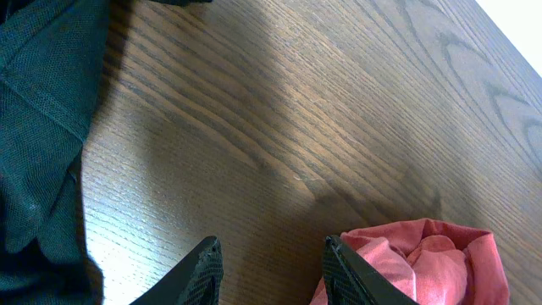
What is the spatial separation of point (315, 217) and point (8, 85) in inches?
8.50

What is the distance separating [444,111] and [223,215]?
0.292 meters

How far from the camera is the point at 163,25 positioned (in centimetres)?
20.1

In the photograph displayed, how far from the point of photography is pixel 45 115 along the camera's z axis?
0.426ft

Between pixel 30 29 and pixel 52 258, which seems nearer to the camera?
pixel 30 29

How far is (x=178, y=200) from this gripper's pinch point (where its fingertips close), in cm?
12.0

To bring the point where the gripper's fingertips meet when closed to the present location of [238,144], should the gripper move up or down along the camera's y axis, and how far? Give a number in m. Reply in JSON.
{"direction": "up", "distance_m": 0.041}

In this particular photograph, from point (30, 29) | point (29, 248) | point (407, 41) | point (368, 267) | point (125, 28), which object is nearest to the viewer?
point (368, 267)

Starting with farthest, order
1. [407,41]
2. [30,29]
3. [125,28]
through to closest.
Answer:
[407,41]
[125,28]
[30,29]

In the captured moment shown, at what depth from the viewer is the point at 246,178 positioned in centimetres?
21.9

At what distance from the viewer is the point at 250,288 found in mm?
213

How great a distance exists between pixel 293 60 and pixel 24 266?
0.230m

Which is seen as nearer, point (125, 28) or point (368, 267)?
point (368, 267)

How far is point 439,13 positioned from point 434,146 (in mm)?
173

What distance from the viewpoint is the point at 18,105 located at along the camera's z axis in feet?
0.411

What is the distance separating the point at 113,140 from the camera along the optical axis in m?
0.181

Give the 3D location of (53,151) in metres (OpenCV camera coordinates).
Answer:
(-0.110, -0.001, 0.137)

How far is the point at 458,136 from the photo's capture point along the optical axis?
1.115 feet

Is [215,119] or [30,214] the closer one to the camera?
[30,214]

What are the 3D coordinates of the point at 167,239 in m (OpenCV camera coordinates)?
(-0.074, 0.060, 0.190)

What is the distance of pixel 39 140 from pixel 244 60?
14.8cm

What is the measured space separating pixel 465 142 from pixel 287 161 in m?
0.256

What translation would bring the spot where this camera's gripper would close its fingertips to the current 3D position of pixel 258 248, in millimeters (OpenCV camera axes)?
(-11, 42, 123)

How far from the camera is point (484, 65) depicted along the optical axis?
37.7 cm

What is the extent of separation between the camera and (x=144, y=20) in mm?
195

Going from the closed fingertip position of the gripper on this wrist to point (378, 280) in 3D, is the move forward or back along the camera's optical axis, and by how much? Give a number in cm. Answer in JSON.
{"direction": "back", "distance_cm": 3.2}

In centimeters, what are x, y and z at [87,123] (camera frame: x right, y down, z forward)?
(-9.9, -1.6, 14.5)
